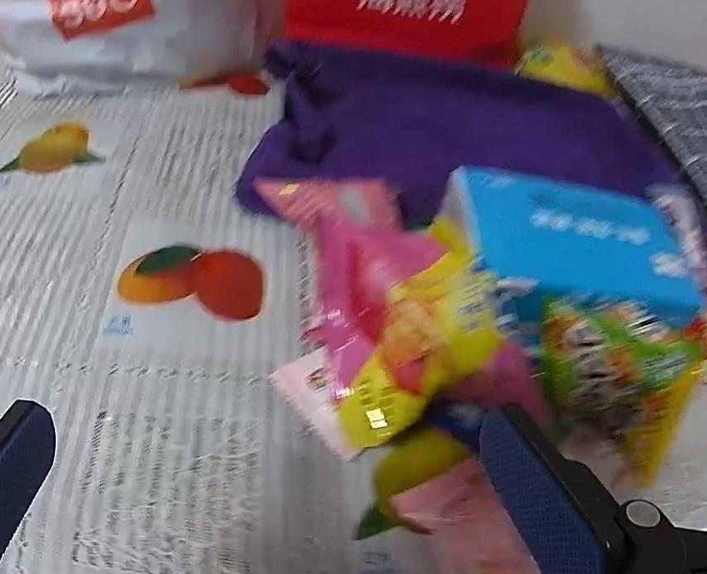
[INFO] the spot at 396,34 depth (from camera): 42.9 cm
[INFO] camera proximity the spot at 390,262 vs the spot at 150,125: The spot at 390,262
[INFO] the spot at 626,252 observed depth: 25.8 cm
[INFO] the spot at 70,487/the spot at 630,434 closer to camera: The spot at 70,487
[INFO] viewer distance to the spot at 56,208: 29.4 cm
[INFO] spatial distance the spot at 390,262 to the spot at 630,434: 15.1 cm
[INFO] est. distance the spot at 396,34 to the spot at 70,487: 43.4 cm
